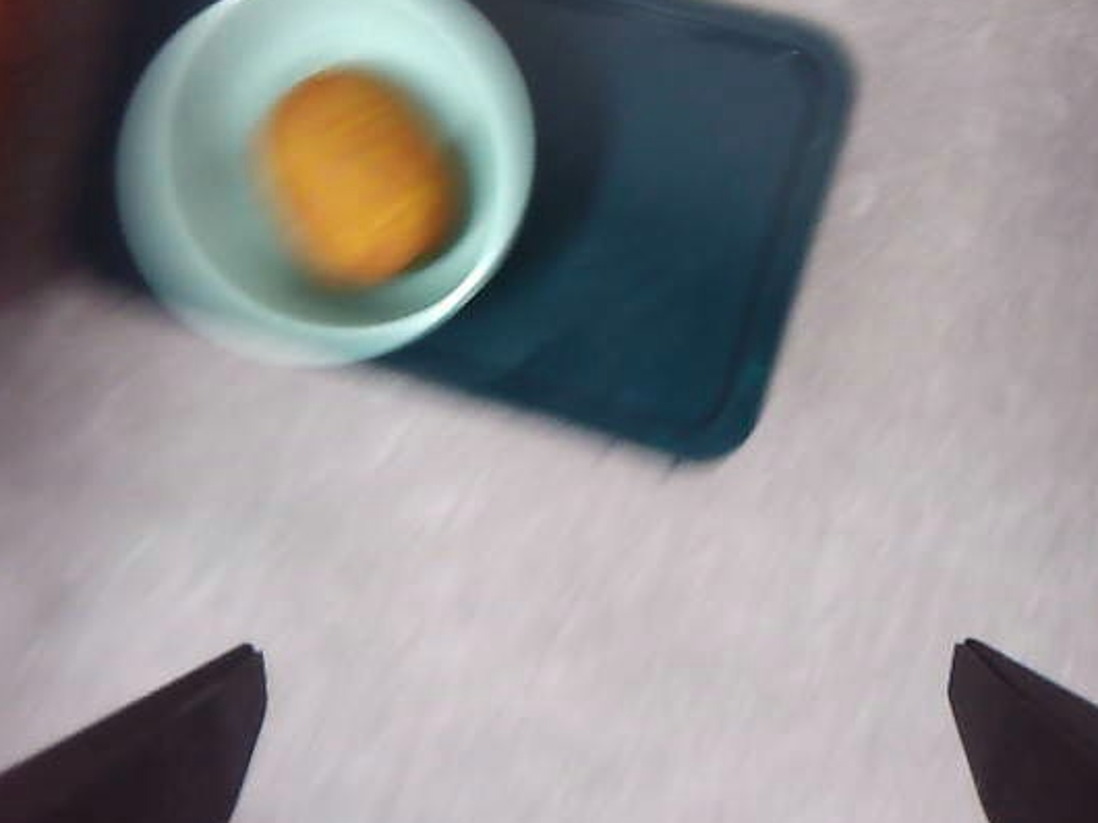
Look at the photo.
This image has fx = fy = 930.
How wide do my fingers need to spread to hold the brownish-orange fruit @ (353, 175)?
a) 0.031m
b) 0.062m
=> b) 0.062m
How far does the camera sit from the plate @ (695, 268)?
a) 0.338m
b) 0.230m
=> a) 0.338m
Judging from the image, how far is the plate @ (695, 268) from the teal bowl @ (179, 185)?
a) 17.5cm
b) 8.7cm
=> a) 17.5cm
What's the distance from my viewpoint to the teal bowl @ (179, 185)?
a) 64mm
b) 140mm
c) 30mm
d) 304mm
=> d) 304mm
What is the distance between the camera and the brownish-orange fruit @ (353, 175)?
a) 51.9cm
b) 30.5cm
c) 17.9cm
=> b) 30.5cm
